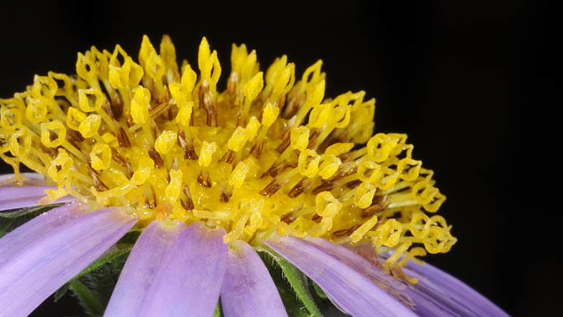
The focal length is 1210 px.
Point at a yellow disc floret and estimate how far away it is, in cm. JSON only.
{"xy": [224, 151], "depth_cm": 4.0}
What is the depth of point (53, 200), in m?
0.038
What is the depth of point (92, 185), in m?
0.039
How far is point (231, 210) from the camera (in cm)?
3.8
